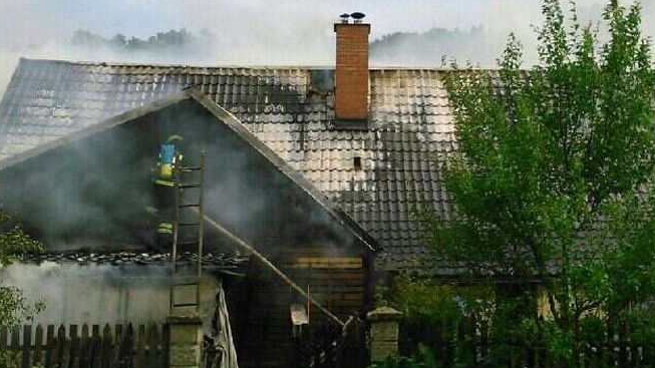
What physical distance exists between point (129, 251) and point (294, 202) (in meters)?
2.61

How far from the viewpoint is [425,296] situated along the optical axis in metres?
13.6

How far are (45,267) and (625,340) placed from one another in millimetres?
7838

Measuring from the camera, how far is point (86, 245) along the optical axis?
50.5 feet

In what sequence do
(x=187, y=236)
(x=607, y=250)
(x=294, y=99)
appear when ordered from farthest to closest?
1. (x=294, y=99)
2. (x=187, y=236)
3. (x=607, y=250)

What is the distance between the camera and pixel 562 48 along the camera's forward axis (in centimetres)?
1183

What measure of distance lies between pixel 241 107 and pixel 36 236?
7.07m

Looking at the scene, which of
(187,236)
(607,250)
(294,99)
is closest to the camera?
(607,250)

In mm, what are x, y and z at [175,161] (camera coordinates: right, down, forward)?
(-2151, -312, 14844)

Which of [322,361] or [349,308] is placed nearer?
[322,361]

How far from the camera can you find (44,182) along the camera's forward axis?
15.6 metres

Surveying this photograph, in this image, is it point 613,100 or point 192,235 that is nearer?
point 613,100

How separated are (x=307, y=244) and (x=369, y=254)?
109 centimetres

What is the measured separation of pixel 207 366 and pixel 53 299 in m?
2.59

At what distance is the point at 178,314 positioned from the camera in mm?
14247

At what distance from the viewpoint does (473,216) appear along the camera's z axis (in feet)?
38.3

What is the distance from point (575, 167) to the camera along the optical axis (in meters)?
11.4

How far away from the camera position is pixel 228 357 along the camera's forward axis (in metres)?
13.9

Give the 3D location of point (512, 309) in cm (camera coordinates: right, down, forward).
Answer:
(206, 140, 1145)

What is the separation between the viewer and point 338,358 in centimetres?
1215

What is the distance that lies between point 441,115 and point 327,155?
3003 mm

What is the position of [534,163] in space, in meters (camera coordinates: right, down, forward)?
(2.26, -0.22, 11.20)

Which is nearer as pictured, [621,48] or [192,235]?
[621,48]
